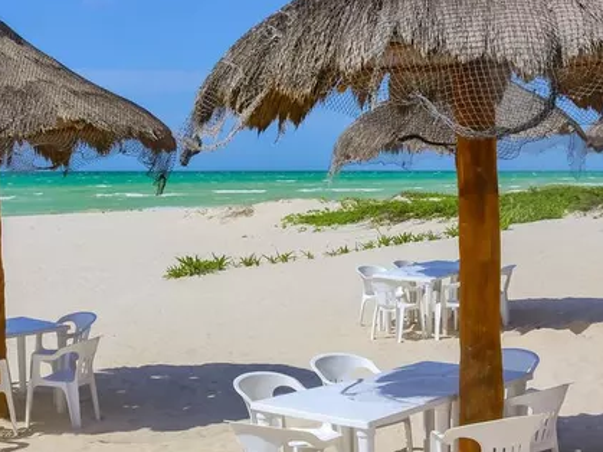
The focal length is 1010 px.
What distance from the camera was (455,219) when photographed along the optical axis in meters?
22.9

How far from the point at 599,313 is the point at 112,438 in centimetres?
600

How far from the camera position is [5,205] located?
44.2 meters

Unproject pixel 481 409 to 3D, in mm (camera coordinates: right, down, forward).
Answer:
(925, 943, 5146)

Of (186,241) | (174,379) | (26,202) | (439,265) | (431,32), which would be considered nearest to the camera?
(431,32)

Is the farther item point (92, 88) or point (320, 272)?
point (320, 272)

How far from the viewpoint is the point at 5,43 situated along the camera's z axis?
310 inches

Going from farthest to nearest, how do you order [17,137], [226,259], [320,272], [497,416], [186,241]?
[186,241], [226,259], [320,272], [17,137], [497,416]

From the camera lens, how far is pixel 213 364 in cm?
975

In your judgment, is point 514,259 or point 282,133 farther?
point 514,259

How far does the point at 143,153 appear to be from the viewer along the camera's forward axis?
8.27 meters

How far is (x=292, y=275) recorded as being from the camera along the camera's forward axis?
49.4ft

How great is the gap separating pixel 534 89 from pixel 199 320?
787cm

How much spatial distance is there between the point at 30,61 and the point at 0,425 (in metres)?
2.77

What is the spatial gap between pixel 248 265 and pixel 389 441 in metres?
10.1

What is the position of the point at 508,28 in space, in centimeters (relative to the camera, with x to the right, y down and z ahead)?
(90, -86, 431)

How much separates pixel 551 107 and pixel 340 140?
274 inches

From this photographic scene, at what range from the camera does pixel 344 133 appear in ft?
36.8

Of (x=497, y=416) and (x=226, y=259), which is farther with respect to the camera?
(x=226, y=259)

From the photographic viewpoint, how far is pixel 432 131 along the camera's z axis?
7809 millimetres

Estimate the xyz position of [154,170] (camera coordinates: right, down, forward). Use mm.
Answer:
(-1222, -463, 8446)

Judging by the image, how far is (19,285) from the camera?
16110 millimetres

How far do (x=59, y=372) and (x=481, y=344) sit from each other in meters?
3.85
